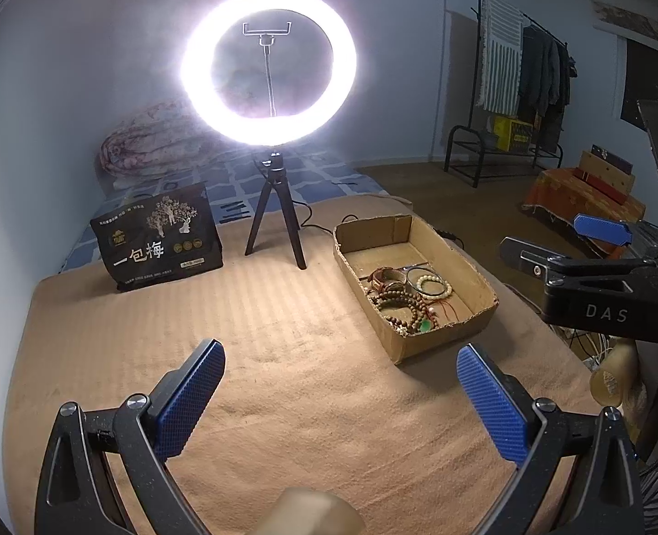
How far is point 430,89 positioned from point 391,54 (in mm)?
432

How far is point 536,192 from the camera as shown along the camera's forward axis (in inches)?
51.23

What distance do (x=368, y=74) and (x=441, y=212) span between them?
1062 mm

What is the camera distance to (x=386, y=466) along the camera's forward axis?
23.7 centimetres

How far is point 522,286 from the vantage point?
91.9cm

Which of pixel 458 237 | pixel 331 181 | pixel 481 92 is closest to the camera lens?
pixel 331 181

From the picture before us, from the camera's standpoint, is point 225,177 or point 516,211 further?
point 516,211

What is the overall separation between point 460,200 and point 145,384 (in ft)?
5.620

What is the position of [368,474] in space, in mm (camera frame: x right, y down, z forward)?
(39, 213, 231)

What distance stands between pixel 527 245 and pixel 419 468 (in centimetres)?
24.7

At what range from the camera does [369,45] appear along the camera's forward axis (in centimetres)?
142.0

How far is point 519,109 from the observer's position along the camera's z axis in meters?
1.696

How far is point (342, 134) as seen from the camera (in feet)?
5.798

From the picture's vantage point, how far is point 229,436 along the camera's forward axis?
0.261 meters

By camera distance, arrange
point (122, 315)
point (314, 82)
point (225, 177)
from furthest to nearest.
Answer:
point (225, 177) → point (122, 315) → point (314, 82)

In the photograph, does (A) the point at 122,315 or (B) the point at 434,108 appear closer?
(A) the point at 122,315

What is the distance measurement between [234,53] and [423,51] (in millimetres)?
1928

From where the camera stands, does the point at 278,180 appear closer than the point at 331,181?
Yes

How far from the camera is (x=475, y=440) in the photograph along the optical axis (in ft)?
0.811

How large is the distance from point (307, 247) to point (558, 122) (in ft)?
8.303

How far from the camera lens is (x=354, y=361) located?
1.140 feet

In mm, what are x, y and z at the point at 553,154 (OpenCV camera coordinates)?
(2268, -1145, 2011)

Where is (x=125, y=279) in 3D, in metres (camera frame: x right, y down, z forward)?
(-0.393, 0.025, 0.441)
